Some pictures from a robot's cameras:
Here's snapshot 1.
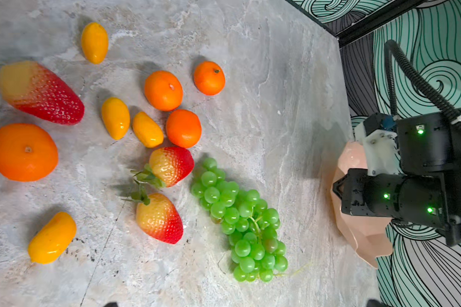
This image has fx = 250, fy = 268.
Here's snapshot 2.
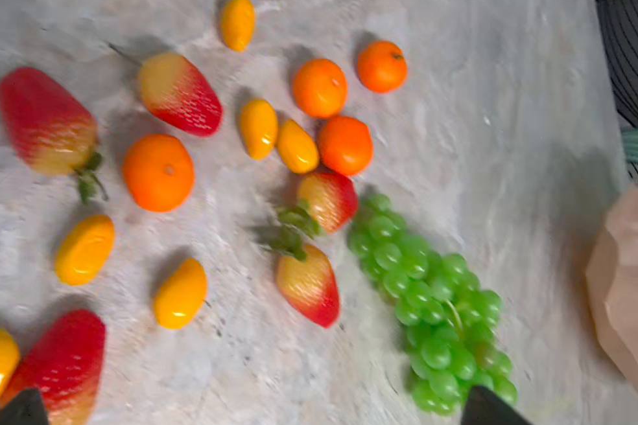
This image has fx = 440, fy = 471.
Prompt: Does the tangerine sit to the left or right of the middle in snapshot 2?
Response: left

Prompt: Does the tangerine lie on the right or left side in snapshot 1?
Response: left

